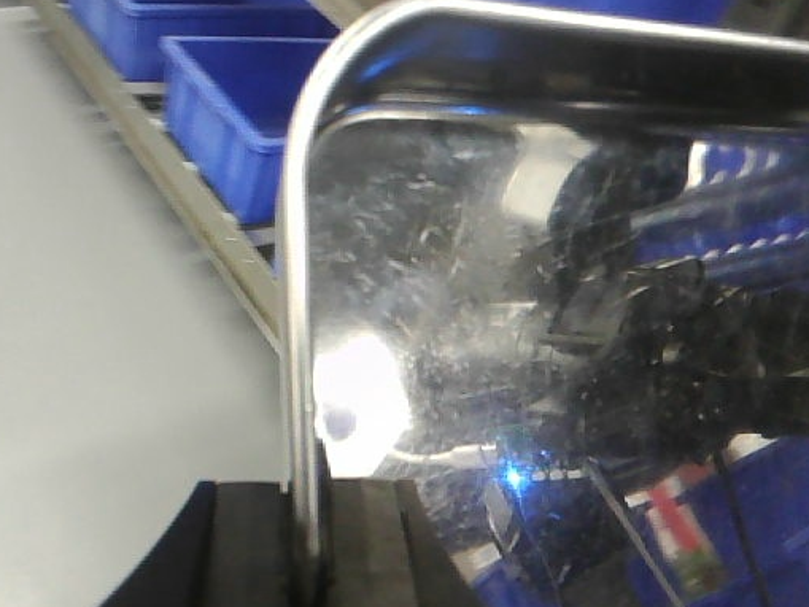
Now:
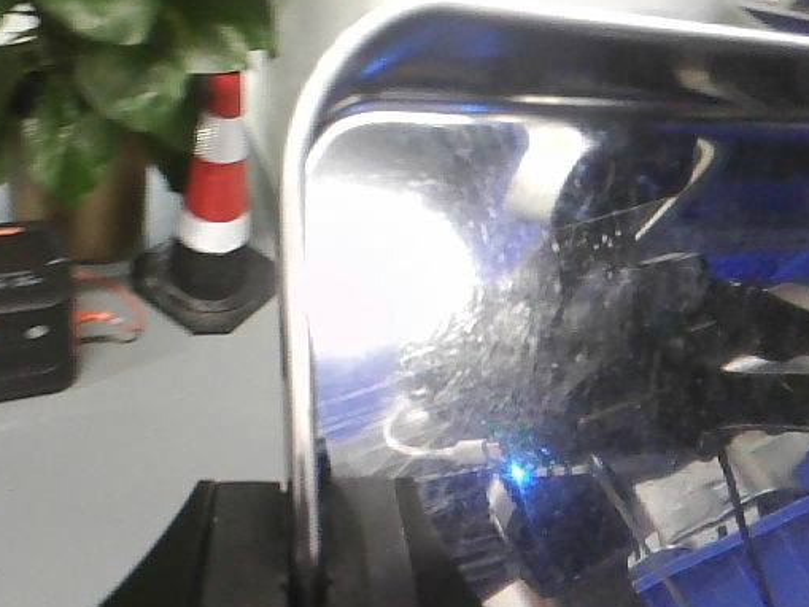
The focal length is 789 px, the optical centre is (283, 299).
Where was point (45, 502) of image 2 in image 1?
[44, 501]
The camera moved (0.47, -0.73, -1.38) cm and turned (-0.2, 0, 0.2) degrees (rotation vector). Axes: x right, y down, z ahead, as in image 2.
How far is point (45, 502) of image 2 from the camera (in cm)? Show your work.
Match in image 1: (44, 501)
Lens distortion: small
Corrected for the turn = (44, 501) rotated by (0.2, 0, -0.2) degrees = (45, 499)
Shift in y = 499 - 502 = -3 px, too small to triangulate
Depth by eye ~ 117.9 cm
